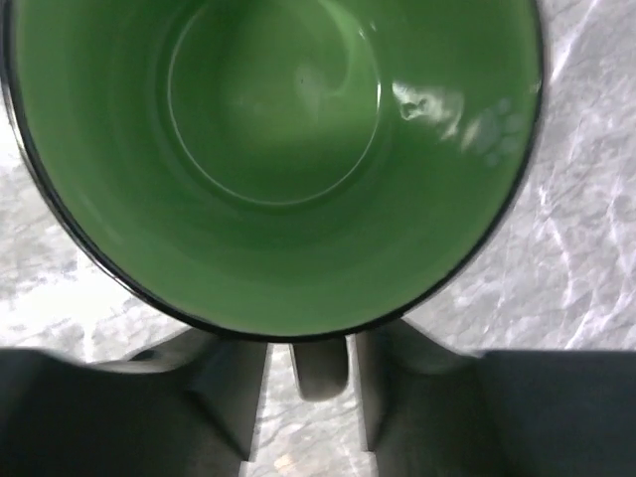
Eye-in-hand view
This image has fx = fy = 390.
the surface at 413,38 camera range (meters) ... 0.118
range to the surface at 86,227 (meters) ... 0.083
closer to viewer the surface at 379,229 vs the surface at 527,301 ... surface at 379,229
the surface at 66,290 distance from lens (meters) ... 0.189
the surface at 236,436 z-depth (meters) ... 0.093
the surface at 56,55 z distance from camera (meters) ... 0.083
